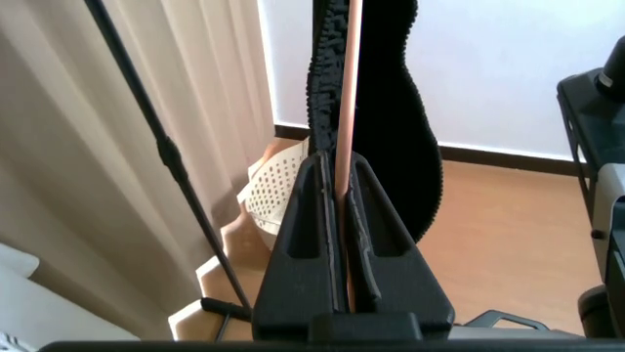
Input: Is pixel (35, 115) or is pixel (443, 243) the farther one from the camera?
a) pixel (35, 115) b) pixel (443, 243)
Output: b
Input: What distance is pixel (482, 295) from the camera at?
a) 1.90m b) 3.23m c) 0.66m d) 1.12m
Output: d
Input: What's the depth to pixel (285, 76)?
a) 2.31m b) 1.12m c) 3.32m d) 1.61m
Output: d
Input: Which is farther out, pixel (597, 87) or pixel (59, 133)?
a) pixel (59, 133) b) pixel (597, 87)
Output: a
